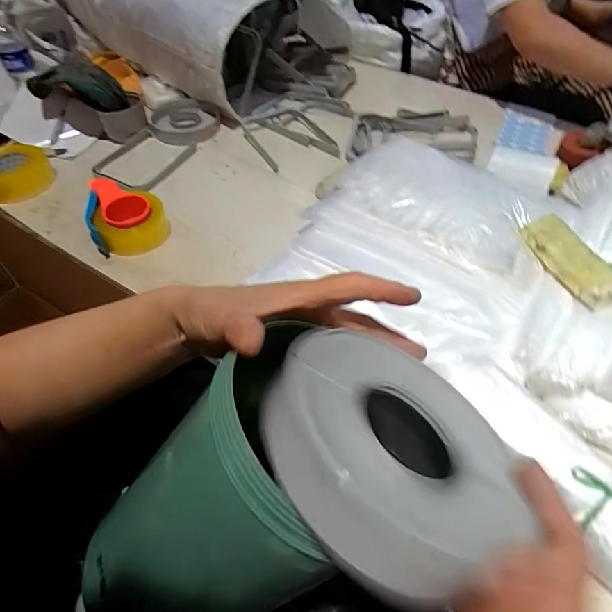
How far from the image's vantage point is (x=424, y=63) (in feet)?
3.985

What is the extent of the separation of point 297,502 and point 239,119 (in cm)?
98.7

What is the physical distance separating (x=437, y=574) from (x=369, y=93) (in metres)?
1.275

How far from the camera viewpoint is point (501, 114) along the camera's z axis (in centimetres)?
107.1

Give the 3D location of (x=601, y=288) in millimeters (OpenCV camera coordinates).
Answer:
(396, -23, 597)

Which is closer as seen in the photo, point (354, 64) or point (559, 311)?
point (559, 311)

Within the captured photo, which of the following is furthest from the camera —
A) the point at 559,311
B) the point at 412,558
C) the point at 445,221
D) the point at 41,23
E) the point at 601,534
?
the point at 41,23

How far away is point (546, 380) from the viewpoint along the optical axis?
569mm

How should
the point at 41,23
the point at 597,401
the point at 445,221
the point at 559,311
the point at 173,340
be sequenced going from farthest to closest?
1. the point at 41,23
2. the point at 445,221
3. the point at 559,311
4. the point at 597,401
5. the point at 173,340

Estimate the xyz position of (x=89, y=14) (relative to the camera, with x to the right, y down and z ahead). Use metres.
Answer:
(-0.570, -0.770, 1.202)

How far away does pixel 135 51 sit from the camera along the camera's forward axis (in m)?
1.134

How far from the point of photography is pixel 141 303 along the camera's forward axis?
13.87 inches

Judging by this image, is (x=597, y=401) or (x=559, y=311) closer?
(x=597, y=401)

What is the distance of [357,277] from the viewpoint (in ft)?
1.016

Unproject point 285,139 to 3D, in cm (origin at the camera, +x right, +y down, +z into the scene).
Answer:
(-4.6, -37.2, 101.3)

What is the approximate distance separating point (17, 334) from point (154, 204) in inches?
18.72

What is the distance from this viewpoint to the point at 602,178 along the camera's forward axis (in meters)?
0.793

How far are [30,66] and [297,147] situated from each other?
0.606 m

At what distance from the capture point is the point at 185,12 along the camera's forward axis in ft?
3.245

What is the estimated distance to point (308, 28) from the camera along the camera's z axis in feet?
3.717

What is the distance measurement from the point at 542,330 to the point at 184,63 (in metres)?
0.937

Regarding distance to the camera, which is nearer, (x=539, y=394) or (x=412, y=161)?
(x=539, y=394)

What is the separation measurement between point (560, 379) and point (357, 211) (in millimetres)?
400
